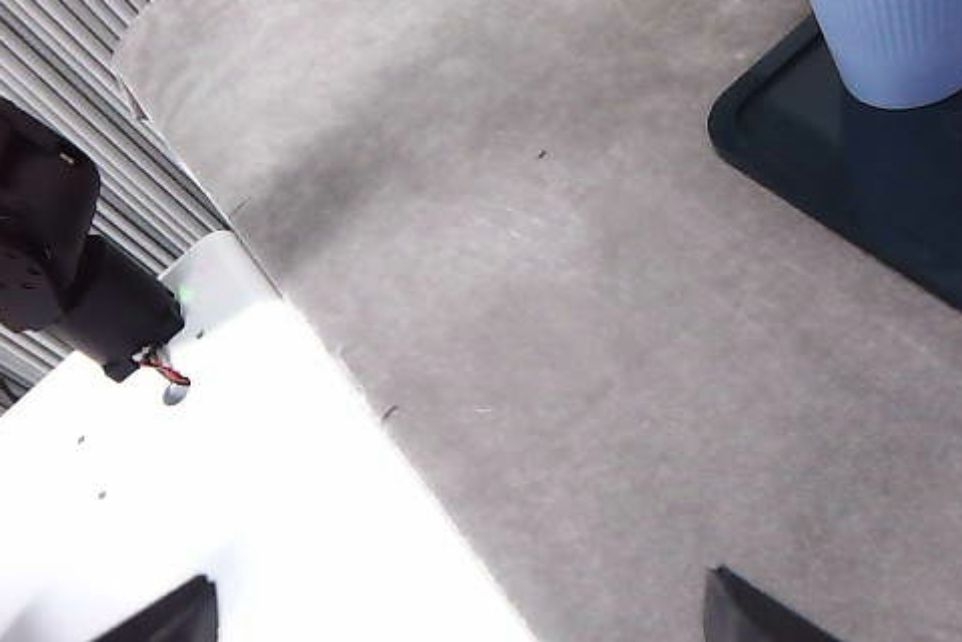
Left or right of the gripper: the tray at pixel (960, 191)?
Right
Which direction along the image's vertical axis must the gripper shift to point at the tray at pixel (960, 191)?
Up
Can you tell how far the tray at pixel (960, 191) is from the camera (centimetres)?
34.3 cm
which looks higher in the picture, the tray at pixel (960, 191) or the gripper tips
The tray at pixel (960, 191)
